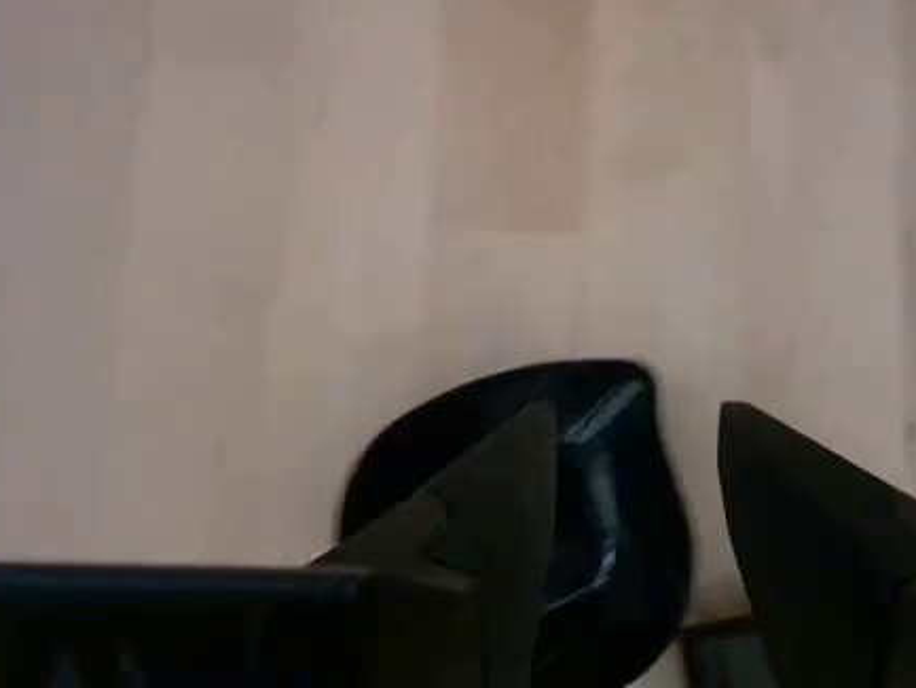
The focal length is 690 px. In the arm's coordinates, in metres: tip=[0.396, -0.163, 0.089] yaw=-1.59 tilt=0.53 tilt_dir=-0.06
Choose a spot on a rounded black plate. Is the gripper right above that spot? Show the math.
Rounded black plate: at (591, 509)
Spot straight below the gripper: (591, 436)
Gap right in the picture ≈ -0.001 m
Gap up in the picture ≈ -0.018 m
Picture right, in the arm's axes = (cos(yaw), sin(yaw)) = (cos(-1.59), sin(-1.59)) = (-0.019, -1.000)
Picture up, in the arm's axes = (-sin(yaw), cos(yaw)) = (1.000, -0.019)
Move = gap right × picture right + gap up × picture up = -0.001 × (-0.019, -1.000) + (-0.018) × (1.000, -0.019) = (-0.018, 0.001) m
Goal = tip + move = (0.396, -0.163) + (-0.018, 0.001) = (0.378, -0.162) m
Length of the move = √((-0.018)² + 0.001²) = 0.018 m
Lined up (within 0.02 m)? 0.018 < 0.02, so yes
